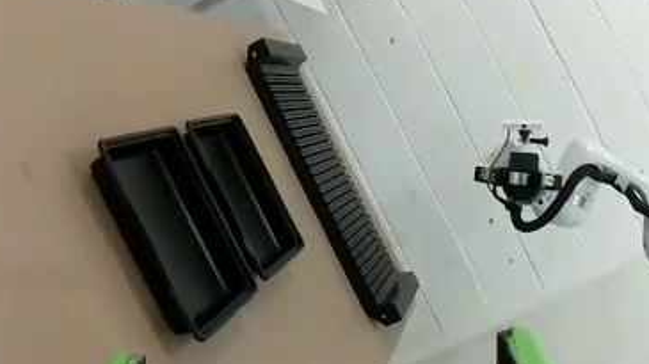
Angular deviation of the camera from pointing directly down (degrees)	72 degrees
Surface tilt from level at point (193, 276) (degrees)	1 degree
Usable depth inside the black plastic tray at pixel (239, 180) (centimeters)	2.6 cm
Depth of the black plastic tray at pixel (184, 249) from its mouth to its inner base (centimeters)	2.5 cm
